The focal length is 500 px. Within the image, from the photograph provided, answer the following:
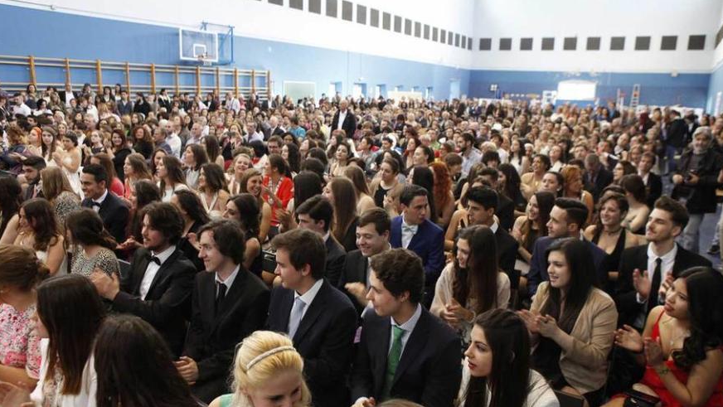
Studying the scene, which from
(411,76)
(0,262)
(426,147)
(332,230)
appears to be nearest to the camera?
(0,262)

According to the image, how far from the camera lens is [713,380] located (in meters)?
2.47

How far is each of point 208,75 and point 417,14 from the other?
15544 mm

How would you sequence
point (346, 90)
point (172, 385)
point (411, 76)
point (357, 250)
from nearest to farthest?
point (172, 385)
point (357, 250)
point (346, 90)
point (411, 76)

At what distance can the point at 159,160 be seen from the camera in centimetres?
598

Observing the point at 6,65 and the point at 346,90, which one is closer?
the point at 6,65

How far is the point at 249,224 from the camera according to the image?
4.18 metres

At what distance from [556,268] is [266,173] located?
3944 millimetres

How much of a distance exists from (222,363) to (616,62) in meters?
34.0

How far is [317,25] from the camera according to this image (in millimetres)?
21847

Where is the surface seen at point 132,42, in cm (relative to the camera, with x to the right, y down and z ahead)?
(-683, -479, 1501)

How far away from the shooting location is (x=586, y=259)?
9.54 ft

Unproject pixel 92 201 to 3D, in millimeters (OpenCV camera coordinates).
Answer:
(-2517, -15, 4719)

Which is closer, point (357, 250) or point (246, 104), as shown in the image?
point (357, 250)

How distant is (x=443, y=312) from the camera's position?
311 cm

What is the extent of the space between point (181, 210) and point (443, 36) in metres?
30.8

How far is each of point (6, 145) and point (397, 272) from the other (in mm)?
7461

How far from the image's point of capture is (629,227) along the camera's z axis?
16.2 feet

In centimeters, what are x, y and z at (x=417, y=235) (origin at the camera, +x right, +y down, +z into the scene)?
(46, 27, 415)

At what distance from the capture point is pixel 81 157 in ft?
23.9

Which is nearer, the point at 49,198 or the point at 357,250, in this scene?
the point at 357,250

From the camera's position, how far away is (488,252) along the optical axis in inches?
125

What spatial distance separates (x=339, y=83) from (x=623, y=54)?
18.7m
